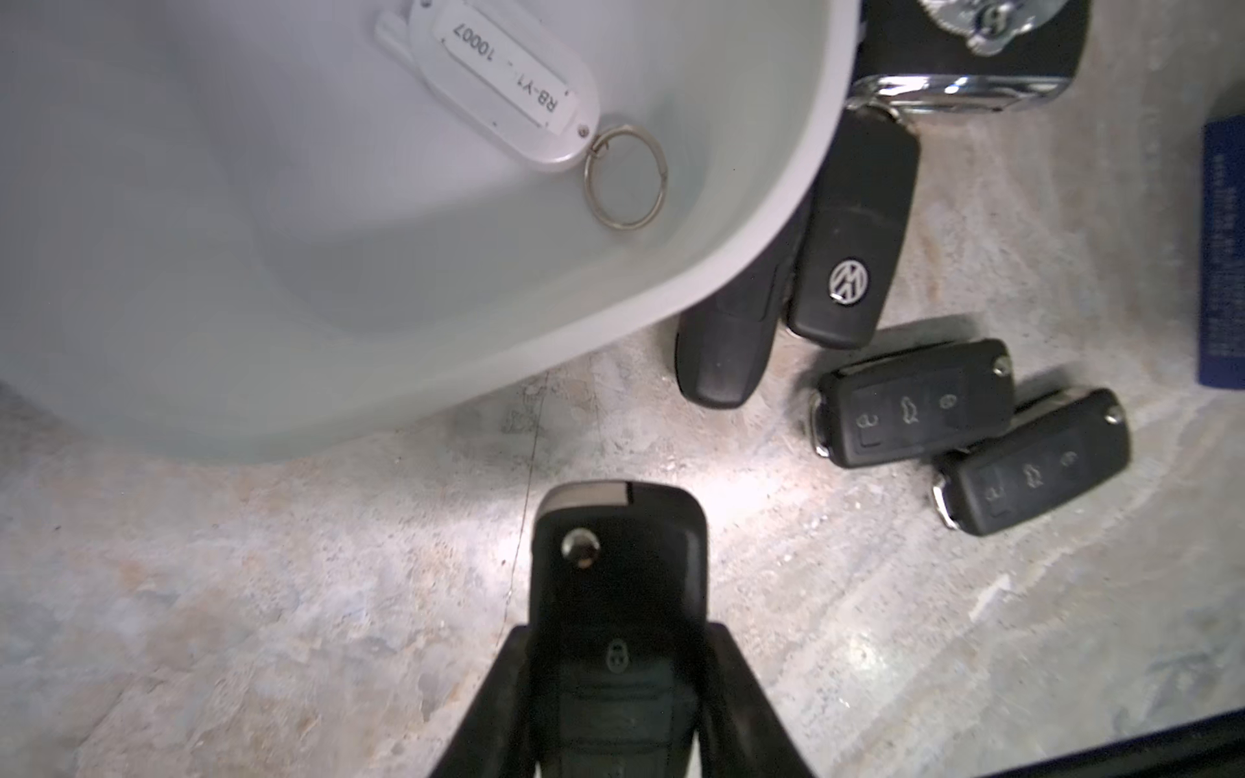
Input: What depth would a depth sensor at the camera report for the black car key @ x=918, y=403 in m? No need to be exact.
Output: 0.14 meters
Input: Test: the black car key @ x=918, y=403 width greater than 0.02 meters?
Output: Yep
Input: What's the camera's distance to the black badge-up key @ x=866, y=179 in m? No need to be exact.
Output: 0.13 meters
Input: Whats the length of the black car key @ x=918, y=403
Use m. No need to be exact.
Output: 0.07 meters
